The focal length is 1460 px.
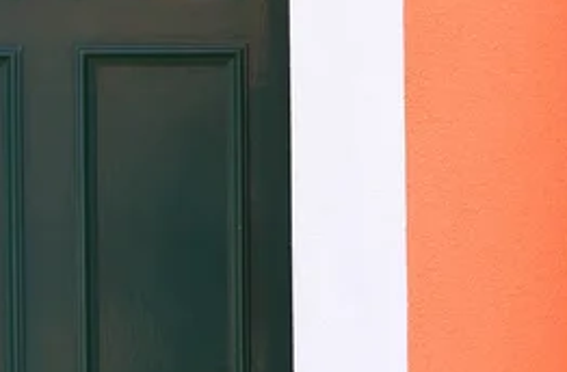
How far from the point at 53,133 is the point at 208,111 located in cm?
28

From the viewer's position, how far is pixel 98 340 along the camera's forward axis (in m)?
2.60

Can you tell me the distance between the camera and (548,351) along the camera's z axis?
230 centimetres

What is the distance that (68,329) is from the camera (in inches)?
102

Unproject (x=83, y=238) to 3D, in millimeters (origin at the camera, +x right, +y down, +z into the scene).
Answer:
(-354, 94, 2585)

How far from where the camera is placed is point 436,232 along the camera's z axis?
229 cm

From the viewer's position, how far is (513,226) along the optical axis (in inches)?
90.1

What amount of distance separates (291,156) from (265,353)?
1.21 feet

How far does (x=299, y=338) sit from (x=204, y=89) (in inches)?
21.6

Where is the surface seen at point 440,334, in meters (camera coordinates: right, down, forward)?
(0.24, 0.23, 2.29)

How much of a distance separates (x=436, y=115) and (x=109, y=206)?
0.65 meters

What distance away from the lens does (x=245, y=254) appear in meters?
2.60

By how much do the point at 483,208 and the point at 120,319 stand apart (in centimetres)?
71

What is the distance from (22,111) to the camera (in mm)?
2597

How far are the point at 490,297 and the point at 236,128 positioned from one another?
1.91 feet

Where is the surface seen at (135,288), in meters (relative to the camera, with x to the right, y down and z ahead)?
(-0.26, 0.18, 2.61)

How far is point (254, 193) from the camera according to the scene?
2.61m

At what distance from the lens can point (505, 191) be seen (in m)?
2.29
